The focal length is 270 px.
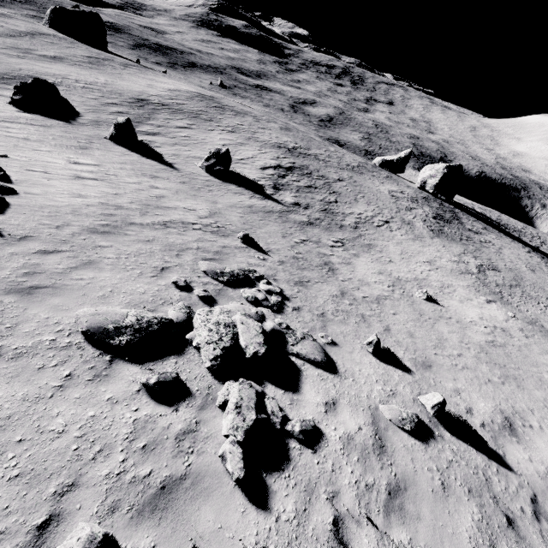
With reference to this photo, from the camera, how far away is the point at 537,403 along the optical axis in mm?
10125

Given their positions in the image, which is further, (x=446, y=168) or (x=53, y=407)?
(x=446, y=168)

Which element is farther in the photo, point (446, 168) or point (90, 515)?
point (446, 168)

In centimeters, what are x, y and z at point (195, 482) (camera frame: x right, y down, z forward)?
(-124, 330, 433)

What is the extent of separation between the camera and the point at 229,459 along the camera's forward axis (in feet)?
15.1

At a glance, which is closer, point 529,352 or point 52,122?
point 529,352

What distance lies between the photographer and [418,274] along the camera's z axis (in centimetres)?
1975

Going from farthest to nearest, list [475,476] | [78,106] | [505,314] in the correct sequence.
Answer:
[78,106], [505,314], [475,476]

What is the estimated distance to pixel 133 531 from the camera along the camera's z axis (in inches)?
143

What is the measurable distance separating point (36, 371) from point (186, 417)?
286 centimetres

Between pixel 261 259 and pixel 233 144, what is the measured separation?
26.0 m

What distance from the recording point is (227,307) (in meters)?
8.30

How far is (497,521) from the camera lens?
18.3ft

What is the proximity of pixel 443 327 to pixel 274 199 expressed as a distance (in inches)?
639

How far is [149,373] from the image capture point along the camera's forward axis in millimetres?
5770

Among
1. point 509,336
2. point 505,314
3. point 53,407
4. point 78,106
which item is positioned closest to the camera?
point 53,407

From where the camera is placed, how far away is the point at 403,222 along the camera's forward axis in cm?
2995

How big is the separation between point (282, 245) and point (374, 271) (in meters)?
6.36

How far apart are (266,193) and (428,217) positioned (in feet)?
72.4

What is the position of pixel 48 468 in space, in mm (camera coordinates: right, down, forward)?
(-3197, 2760, 3883)

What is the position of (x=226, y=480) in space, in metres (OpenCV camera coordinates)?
(-0.78, 3.39, 4.50)

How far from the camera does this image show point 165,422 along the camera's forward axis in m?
4.96

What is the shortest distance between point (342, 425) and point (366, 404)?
123 cm
